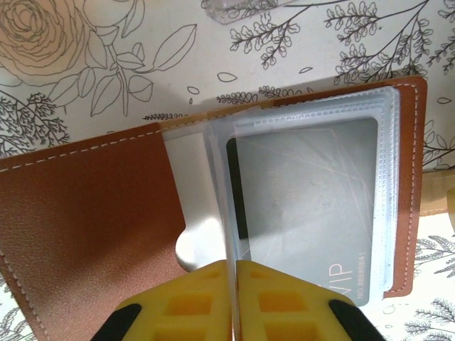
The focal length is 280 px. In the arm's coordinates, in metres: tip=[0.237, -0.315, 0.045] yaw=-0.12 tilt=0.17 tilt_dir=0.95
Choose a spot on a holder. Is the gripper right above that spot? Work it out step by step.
Holder: at (85, 213)
Spot straight below the gripper: (231, 242)
Offset right in the image ≈ -0.050 m
Offset up in the image ≈ 0.020 m
Image right, in the arm's axes = (cos(yaw), sin(yaw)) = (cos(-0.12), sin(-0.12)) = (0.993, -0.120)
Image up, in the arm's axes = (-sin(yaw), cos(yaw)) = (0.120, 0.993)
Move = offset right * image right + offset up * image up = -0.050 * (0.993, -0.120) + 0.020 * (0.120, 0.993) = (-0.047, 0.026) m
Target = tip + move = (0.237, -0.315) + (-0.047, 0.026) = (0.190, -0.289) m
Length of the move = sqrt((-0.047)^2 + 0.026^2) = 0.054 m
Lined up (within 0.02 m)? 0.054 >= 0.02, so no
